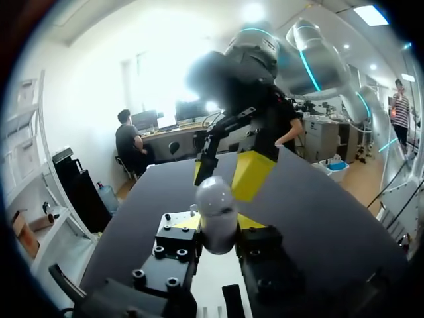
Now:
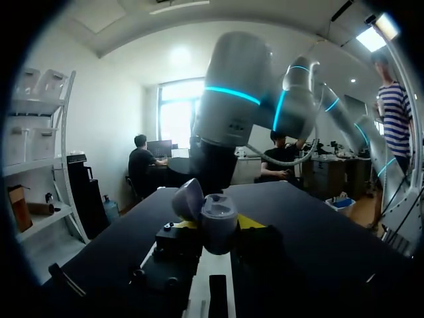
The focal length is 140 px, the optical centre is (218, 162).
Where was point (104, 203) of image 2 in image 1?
[98, 191]
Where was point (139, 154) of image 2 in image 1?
[125, 131]
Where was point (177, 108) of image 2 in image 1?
[158, 76]
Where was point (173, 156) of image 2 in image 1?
[159, 125]
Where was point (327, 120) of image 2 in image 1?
hidden
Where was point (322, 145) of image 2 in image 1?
[314, 105]
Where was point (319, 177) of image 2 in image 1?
[312, 138]
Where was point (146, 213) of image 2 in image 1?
[140, 202]
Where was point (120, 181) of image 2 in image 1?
[111, 162]
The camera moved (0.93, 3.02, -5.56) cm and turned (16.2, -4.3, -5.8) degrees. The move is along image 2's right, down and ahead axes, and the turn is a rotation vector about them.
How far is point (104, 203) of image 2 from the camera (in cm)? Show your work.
Match in image 1: (98, 191)
Lens distortion: too large to triangulate
Depth by eye ≈ 124.8 cm
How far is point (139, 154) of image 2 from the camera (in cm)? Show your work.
Match in image 1: (125, 131)
Lens distortion: too large to triangulate
Depth by eye ≈ 180.7 cm
